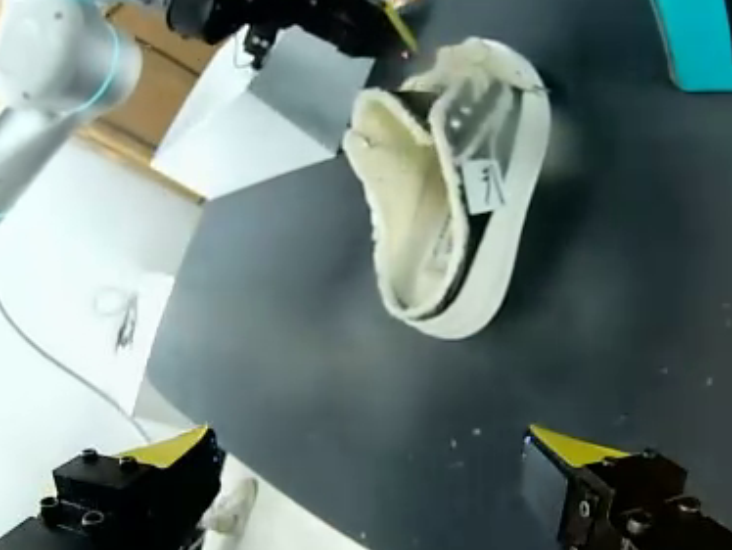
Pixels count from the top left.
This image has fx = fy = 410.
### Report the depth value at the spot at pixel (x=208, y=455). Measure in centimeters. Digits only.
10

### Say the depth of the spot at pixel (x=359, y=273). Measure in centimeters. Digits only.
38

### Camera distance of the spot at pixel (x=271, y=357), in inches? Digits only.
16

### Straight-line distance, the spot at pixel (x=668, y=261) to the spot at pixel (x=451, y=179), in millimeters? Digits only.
142

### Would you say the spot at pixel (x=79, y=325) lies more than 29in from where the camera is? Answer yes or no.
Yes

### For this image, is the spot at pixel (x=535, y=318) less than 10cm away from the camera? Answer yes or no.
No

